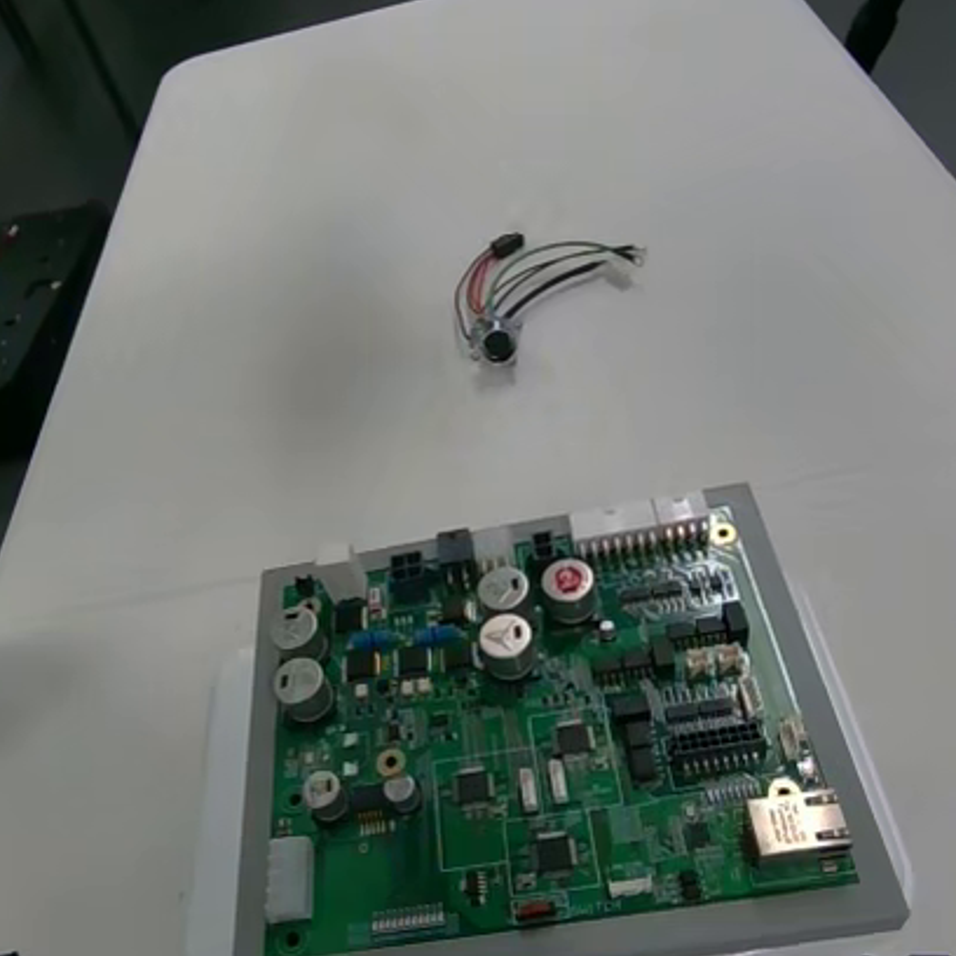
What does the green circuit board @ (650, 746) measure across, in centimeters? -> 16.9
